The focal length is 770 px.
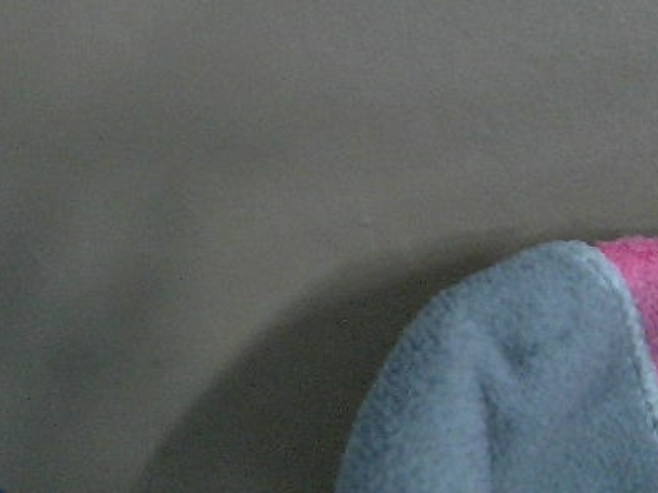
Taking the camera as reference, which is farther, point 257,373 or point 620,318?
point 257,373

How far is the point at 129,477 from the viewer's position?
222mm

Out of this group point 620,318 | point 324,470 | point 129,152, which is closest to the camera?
point 620,318

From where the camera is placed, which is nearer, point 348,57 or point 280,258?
point 348,57

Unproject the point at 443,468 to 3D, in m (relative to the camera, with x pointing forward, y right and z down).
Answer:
(0.151, 0.022, 0.042)

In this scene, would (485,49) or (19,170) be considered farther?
(19,170)

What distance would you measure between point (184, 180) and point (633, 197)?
4.02 inches

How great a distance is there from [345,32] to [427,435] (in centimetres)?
8.5

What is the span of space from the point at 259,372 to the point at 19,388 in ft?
0.232

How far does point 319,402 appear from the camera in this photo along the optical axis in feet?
0.659

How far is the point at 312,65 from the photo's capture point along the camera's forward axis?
168 millimetres

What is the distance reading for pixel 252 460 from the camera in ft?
0.694

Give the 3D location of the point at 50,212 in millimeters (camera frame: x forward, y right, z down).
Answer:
(194, -70, -9)

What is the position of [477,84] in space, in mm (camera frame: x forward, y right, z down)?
(163, 32, -35)

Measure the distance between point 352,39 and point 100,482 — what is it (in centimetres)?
14.5

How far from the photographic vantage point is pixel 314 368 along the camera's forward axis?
19.7cm

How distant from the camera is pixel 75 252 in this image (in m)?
0.197

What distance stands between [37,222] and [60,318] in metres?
0.027

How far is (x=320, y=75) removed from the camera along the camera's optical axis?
0.168 m

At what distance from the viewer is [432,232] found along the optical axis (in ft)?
0.582

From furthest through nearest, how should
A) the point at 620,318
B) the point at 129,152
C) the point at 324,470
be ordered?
1. the point at 324,470
2. the point at 129,152
3. the point at 620,318

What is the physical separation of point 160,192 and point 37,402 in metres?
0.076

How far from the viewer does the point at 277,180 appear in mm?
180
